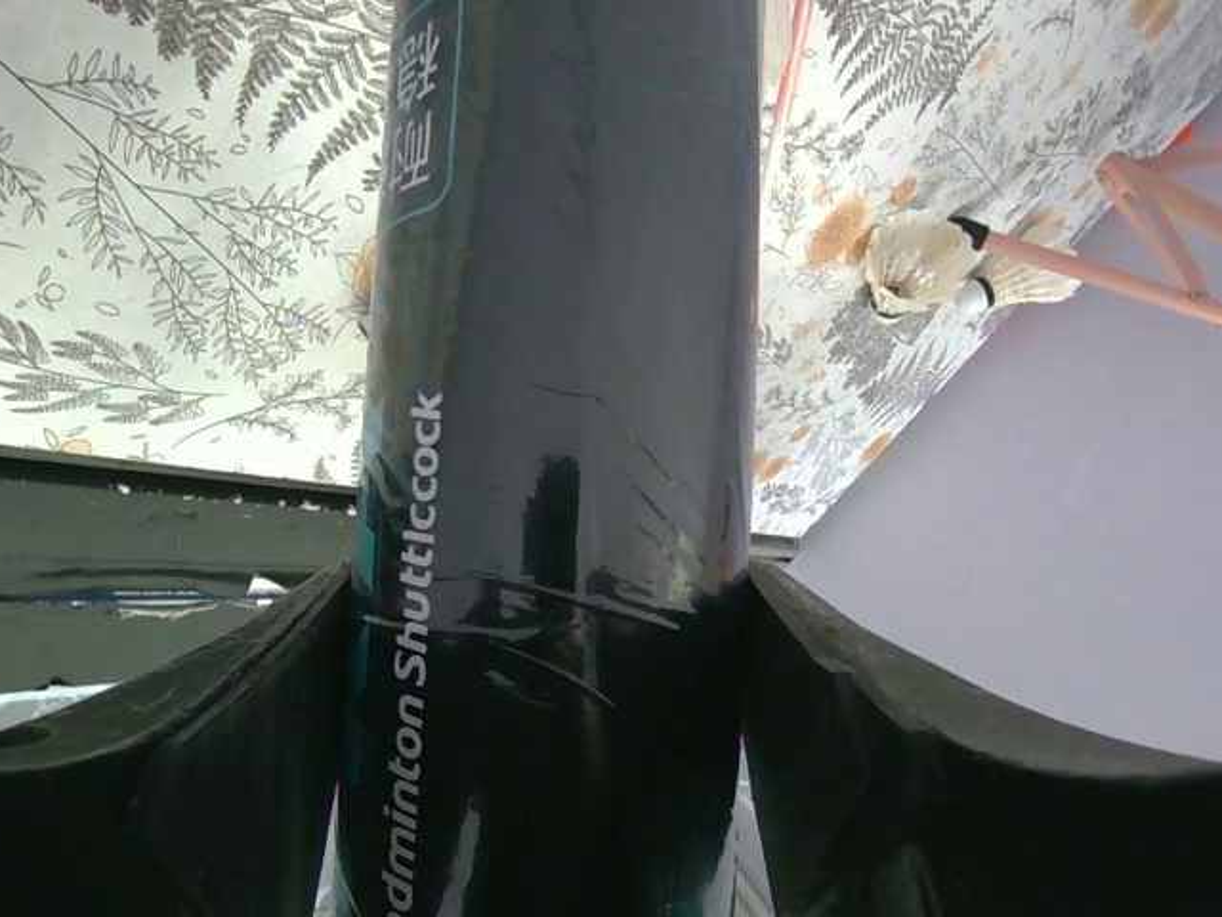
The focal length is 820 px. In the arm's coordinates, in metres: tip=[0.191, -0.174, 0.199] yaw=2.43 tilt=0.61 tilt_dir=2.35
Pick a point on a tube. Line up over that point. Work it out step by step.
Tube: at (558, 383)
Spot straight below the gripper: (198, 116)
Error right in the image: about 0.000 m
Error up in the image: about 0.050 m, after correcting for the viewing angle (in raw pixels, the point is below the landing spot)
Image right, in the arm's axes = (cos(yaw), sin(yaw)) = (cos(2.43), sin(2.43)) = (-0.757, 0.653)
Image up, in the arm's axes = (-sin(yaw), cos(yaw)) = (-0.653, -0.757)
Move = error right * image right + error up * image up = 0.000 * (-0.757, 0.653) + 0.050 * (-0.653, -0.757) = (-0.033, -0.038) m
Target = tip + move = (0.191, -0.174) + (-0.033, -0.038) = (0.158, -0.212) m
Distance to move = sqrt((-0.033)^2 + (-0.038)^2) = 0.050 m
Lined up already (within 0.02 m)? 0.050 >= 0.02, so no
